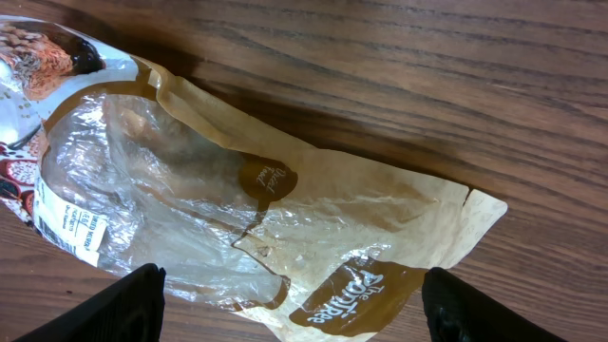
Prompt: What distance is the bench at (427,76) from the camera at? Roughly is fine.
Response: ~12 cm

Prompt: What distance is the spot at (561,315) from the camera at? Roughly is fine.
Response: ~17 cm

Prompt: What distance is the spot at (49,209) from the camera at? Roughly is fine.
Response: ~13 cm

Prompt: What distance is the spot at (585,98) from the camera at? Roughly is fine.
Response: ~12 cm

Prompt: What distance is the spot at (430,202) from the camera at? Roughly is fine.
Response: ~13 cm

